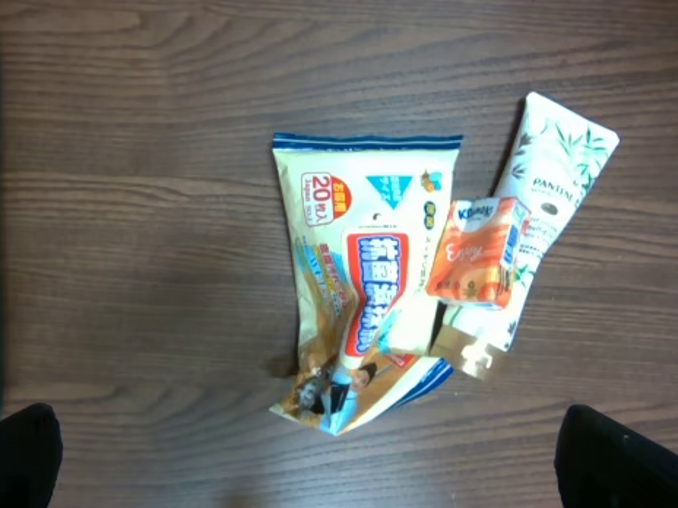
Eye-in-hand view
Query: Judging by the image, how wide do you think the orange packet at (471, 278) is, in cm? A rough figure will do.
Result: 5 cm
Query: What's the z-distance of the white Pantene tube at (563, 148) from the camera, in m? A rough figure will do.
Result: 0.34 m
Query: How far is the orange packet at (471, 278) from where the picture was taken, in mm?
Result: 329 mm
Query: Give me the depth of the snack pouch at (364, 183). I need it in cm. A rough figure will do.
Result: 33 cm
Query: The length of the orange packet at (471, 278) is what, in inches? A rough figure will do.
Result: 3 in
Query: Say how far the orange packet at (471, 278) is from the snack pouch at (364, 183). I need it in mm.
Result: 99 mm
